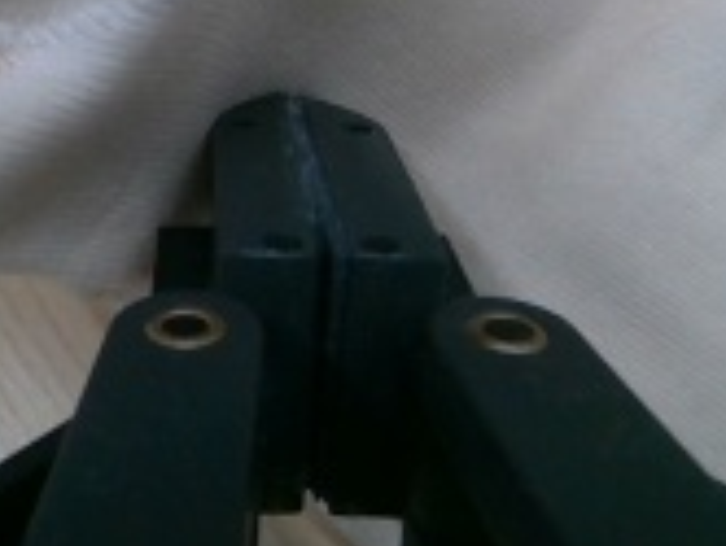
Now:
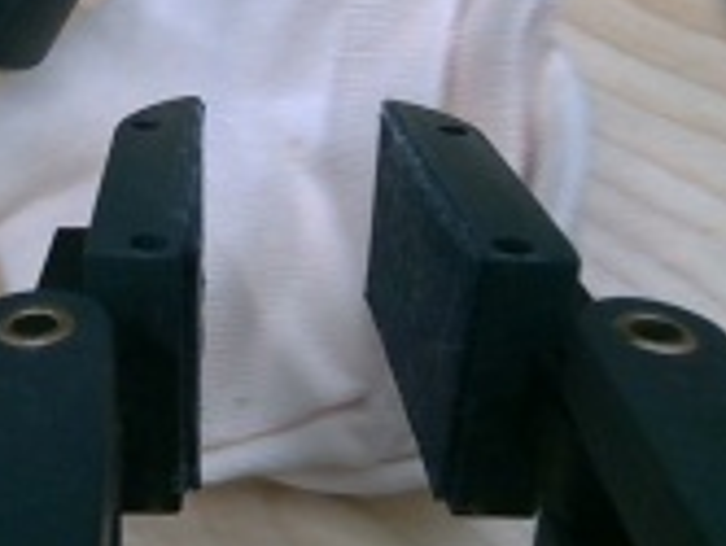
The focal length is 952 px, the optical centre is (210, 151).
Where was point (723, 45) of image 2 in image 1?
out of view
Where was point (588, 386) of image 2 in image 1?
on the gripper
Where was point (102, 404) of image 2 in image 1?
on the gripper
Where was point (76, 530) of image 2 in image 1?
on the gripper
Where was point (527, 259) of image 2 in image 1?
on the gripper
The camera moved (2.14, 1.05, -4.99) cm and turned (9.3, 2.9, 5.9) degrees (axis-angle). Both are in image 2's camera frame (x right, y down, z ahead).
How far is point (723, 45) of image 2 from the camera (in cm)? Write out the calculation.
In image 1: out of view, so can't triangulate
Depth by eye ≈ 16.6 cm
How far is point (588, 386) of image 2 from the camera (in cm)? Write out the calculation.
In image 1: it moves with the camera, so can't triangulate
Depth by eye ≈ 7.2 cm
